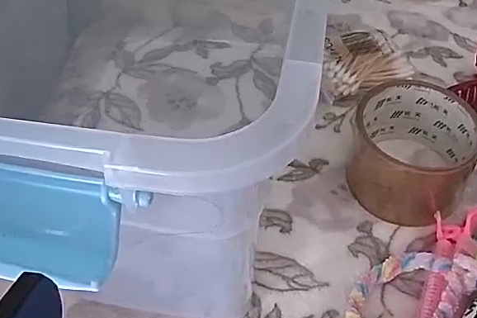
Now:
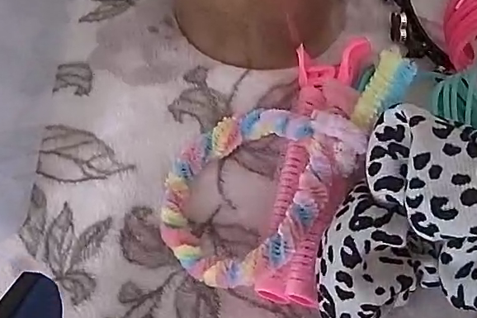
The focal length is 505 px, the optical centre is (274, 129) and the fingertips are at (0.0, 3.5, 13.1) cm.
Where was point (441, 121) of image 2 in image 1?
out of view
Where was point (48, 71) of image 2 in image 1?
[258, 213]
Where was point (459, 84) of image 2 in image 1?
out of view
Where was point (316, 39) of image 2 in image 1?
[446, 208]
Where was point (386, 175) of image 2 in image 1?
out of view
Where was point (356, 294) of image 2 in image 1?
out of view
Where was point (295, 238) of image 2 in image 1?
out of view
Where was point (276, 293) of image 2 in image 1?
out of view
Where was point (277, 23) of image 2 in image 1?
[424, 197]
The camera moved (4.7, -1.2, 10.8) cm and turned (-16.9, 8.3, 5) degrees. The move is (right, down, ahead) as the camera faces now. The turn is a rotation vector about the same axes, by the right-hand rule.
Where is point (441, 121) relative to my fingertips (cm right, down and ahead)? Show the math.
Same point in image 1: out of view, so can't triangulate
Depth by eye: about 13.1 cm
Right of the camera: about 4.5 cm
Down from the camera: about -0.2 cm
From the fingertips = (right, down, depth) - fingertips = (4.5, -0.2, 13.1) - (0.0, 3.5, 13.1) = (4.5, -3.7, 0.0) cm
Between the fingers? no
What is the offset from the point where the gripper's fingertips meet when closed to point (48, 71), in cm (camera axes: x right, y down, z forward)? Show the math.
Same point in image 1: (258, 213)
Lens distortion: too large to triangulate
Depth by eye: about 20.5 cm
Right of the camera: about -9.9 cm
Down from the camera: about -2.5 cm
From the fingertips = (right, down, depth) - fingertips = (-9.9, -2.5, 20.5) - (0.0, 3.5, 13.1) = (-9.9, -6.0, 7.4) cm
Between the fingers? no
